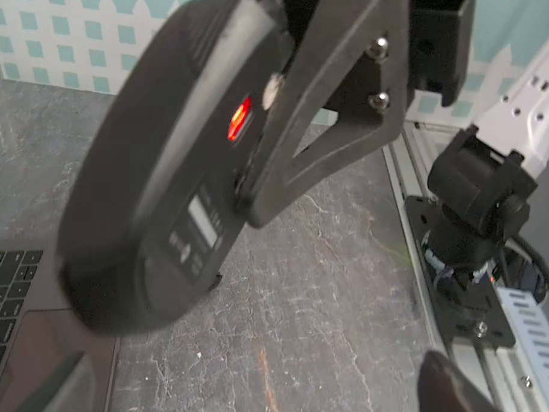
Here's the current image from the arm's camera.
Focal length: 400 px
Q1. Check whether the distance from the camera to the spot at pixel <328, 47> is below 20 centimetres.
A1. Yes

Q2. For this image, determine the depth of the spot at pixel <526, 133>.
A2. 39.2 centimetres

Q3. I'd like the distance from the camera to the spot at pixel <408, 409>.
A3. 37.0 centimetres

